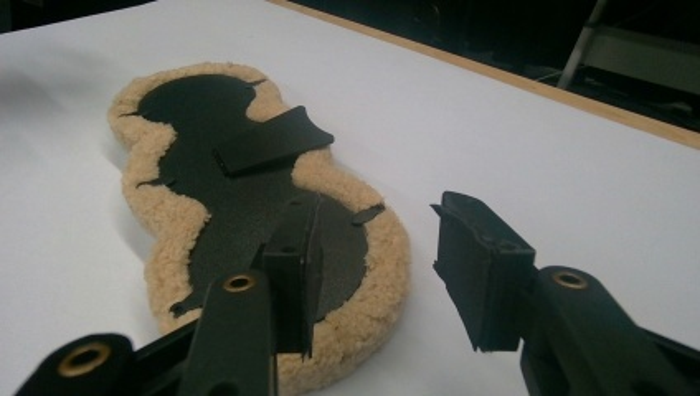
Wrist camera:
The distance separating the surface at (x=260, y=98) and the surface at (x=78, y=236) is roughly 15.8 cm.
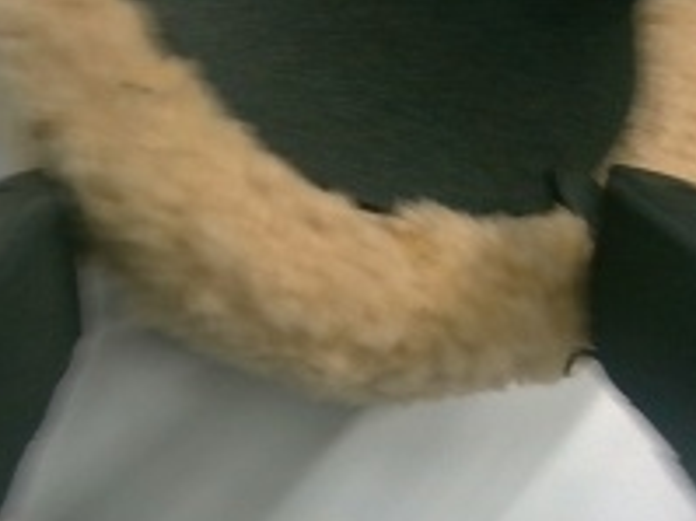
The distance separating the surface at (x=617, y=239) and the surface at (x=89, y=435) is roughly 7.6 cm.
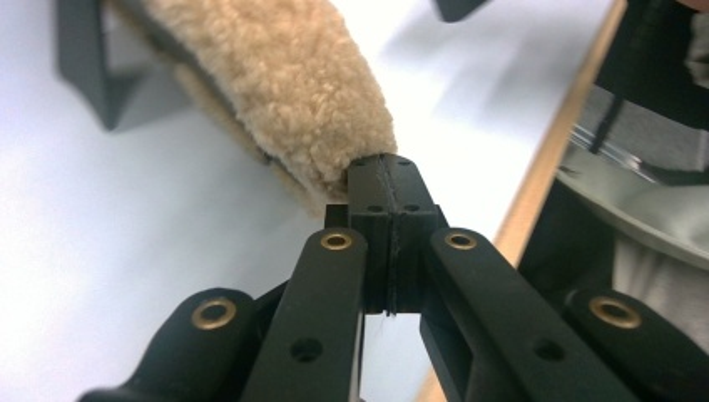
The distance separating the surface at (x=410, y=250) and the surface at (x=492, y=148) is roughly 15.8 cm.
